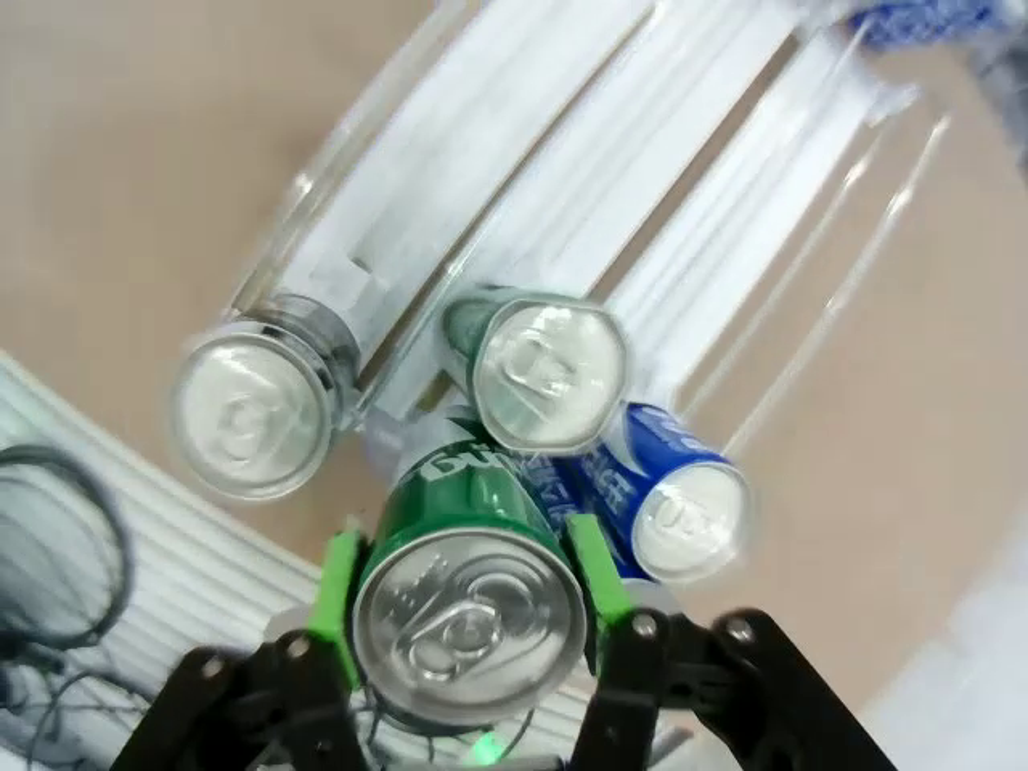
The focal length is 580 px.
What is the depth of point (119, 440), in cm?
29.2
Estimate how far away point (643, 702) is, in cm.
7.9
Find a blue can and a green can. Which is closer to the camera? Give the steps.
Blue can: at (672, 498), depth: about 20.2 cm
Green can: at (537, 360), depth: about 17.4 cm
Comparison: 17.4 < 20.2
Closer to the camera: green can
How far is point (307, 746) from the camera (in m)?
0.07
